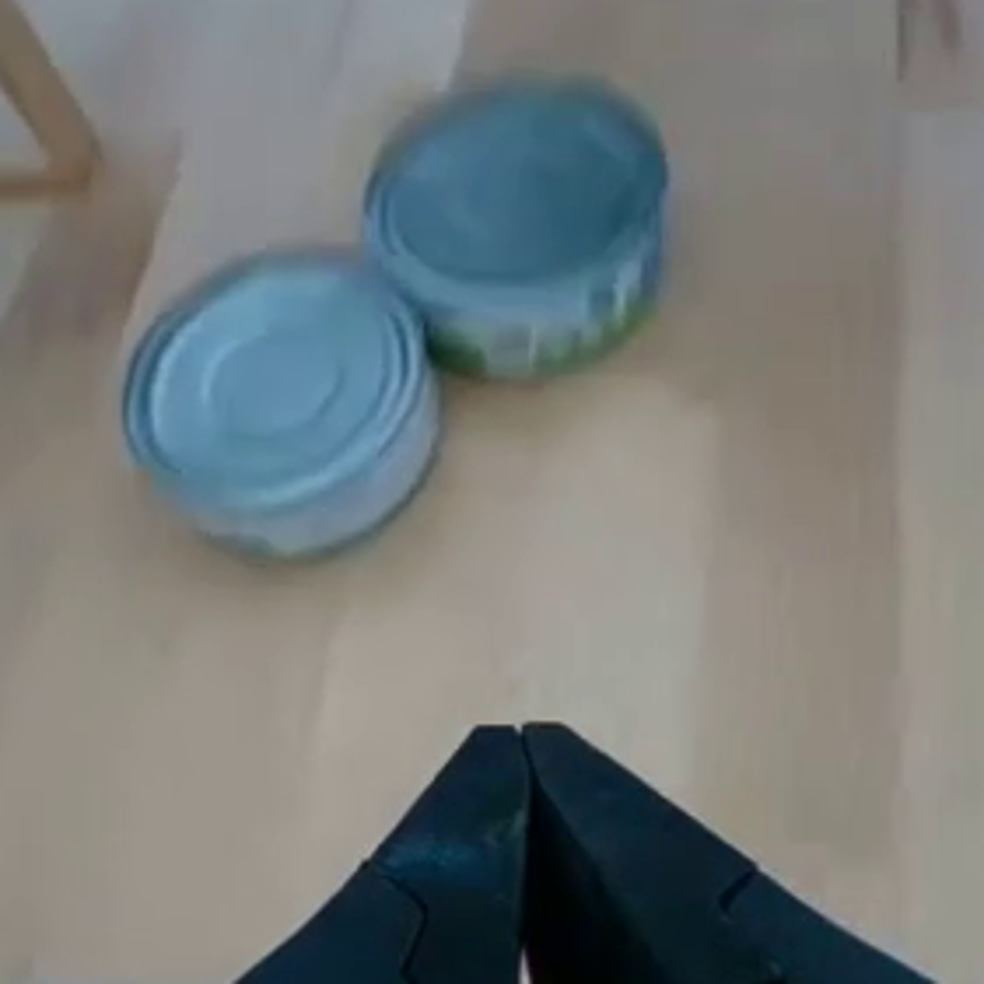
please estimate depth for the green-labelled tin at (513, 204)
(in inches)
12.4 inches
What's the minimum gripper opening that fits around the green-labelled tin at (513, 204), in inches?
3.2 inches
